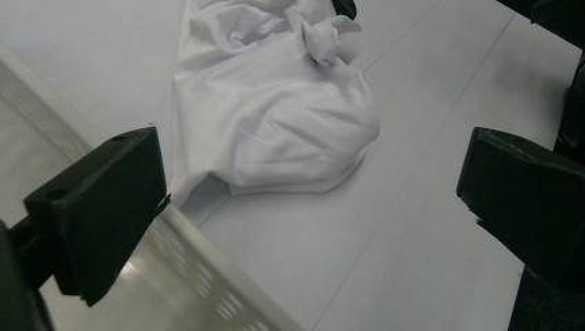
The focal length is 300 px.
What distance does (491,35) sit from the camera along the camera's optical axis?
0.398m

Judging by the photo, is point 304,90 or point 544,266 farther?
point 304,90

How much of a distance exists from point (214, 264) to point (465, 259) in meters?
0.201

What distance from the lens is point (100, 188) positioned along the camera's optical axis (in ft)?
0.203

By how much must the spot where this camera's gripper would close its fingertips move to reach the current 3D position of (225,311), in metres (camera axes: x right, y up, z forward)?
(-0.035, -0.071, 0.029)

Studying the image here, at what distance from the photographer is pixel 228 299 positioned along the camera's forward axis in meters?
0.116

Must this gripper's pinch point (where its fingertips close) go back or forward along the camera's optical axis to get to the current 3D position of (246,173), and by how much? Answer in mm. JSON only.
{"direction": "forward", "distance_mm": 78}

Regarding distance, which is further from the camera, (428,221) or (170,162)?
(428,221)

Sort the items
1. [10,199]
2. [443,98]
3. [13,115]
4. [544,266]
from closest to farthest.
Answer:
[544,266]
[10,199]
[13,115]
[443,98]

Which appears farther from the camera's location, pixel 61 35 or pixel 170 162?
pixel 61 35

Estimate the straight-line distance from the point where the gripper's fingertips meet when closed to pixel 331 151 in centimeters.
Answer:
9.2

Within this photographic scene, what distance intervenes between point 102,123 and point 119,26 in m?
0.102

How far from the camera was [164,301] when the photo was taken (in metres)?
0.162

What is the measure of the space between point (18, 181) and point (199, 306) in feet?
0.423

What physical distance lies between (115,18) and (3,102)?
11.3cm

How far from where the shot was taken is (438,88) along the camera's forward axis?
31.6 cm

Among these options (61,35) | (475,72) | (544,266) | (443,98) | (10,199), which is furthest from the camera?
(475,72)

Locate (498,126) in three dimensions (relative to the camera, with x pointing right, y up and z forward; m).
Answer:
(0.216, 0.041, 0.311)

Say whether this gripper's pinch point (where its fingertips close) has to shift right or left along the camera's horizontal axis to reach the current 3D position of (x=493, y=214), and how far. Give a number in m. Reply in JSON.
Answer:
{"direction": "right", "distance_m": 0.048}

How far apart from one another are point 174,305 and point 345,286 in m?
0.103

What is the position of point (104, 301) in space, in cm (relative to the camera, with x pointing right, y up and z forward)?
(-9.9, -7.1, 15.5)

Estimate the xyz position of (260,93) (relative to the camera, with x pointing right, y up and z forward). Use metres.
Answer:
(-0.022, 0.050, 0.206)

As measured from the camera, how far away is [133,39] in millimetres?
250

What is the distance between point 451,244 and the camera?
0.226m

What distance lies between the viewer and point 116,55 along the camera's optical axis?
0.237 meters

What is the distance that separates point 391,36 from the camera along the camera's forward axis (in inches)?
13.42

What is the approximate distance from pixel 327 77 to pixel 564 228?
0.180 metres
